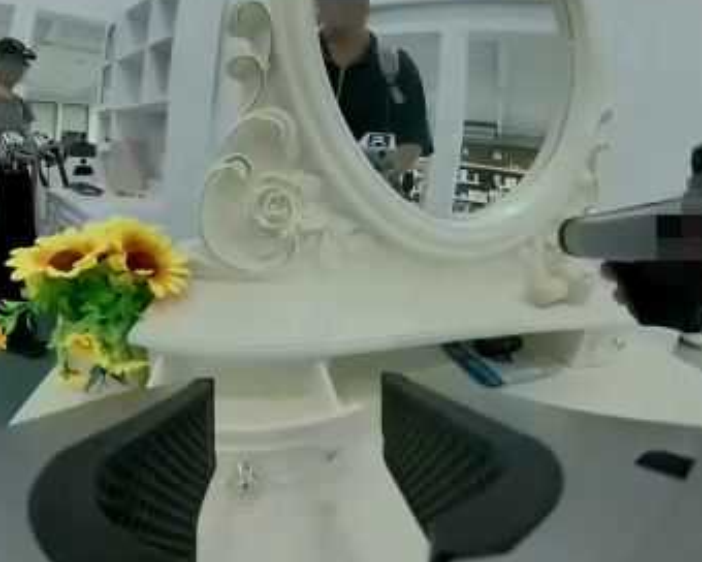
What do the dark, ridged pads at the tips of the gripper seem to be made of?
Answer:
Black rubber or plastic
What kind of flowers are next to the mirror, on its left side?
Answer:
Sunflowers
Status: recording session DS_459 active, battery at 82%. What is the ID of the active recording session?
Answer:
DS_459
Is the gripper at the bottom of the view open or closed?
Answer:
The gripper is open.
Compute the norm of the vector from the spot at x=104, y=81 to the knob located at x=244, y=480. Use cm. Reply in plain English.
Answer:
Close to 233.6cm.
